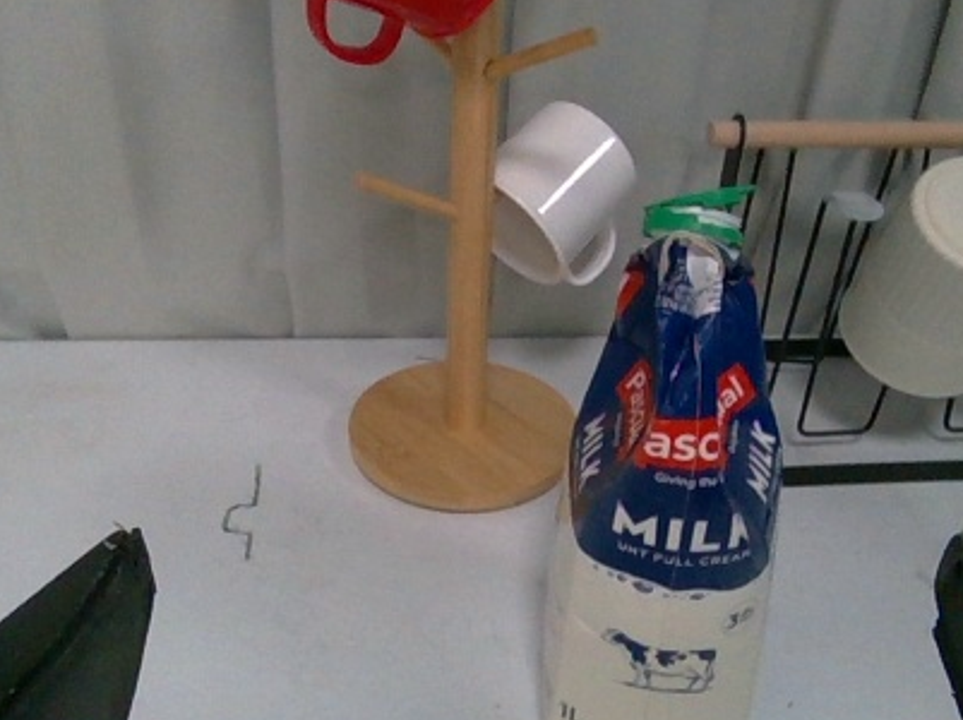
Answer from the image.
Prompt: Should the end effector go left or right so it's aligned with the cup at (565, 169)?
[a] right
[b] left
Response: a

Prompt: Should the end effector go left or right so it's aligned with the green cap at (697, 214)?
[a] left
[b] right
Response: b

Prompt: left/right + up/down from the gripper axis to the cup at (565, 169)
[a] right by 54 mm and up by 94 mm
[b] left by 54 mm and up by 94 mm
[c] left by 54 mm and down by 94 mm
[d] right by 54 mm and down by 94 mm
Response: d

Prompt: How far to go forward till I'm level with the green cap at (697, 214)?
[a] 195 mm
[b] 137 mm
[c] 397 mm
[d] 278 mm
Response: a

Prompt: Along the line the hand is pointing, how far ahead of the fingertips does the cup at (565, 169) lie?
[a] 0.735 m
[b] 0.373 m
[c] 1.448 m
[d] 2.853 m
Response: b

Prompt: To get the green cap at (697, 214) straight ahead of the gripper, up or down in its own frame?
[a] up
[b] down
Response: b

